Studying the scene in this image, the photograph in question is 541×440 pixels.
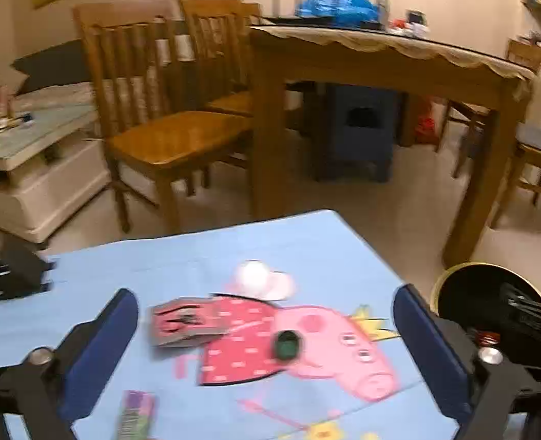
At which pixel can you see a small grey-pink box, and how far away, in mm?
(184, 321), 329 mm

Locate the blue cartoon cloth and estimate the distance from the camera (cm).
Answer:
(210,259), 43.6 cm

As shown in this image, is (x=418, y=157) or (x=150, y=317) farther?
(x=418, y=157)

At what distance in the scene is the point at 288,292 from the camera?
1.290 ft

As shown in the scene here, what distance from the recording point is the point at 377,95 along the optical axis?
4.462 feet

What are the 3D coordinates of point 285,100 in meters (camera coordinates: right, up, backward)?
(0.042, 0.333, -0.835)

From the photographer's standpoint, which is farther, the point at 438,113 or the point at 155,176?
the point at 438,113

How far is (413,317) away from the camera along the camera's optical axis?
0.324 ft

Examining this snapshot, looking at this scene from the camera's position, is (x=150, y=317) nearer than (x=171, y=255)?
Yes

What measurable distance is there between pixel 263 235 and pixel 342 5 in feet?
4.120

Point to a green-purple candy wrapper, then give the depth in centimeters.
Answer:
[131,431], 22.2 centimeters

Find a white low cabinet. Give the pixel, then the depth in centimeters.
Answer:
(15, 167), 96.7 centimeters

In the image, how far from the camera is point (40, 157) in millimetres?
1092

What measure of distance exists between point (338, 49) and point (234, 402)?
0.789 m

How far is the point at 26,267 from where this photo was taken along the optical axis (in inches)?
14.45

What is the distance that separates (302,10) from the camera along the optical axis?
3.992ft

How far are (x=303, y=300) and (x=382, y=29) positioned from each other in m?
0.902

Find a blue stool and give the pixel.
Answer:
(360, 130)

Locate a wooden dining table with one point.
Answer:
(374,64)

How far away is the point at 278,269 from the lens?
0.427 m

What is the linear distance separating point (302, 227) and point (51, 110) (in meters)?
1.607

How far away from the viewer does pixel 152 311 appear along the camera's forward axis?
33.7 centimetres

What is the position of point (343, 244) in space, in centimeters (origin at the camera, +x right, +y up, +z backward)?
(11.2, -3.8, -47.2)
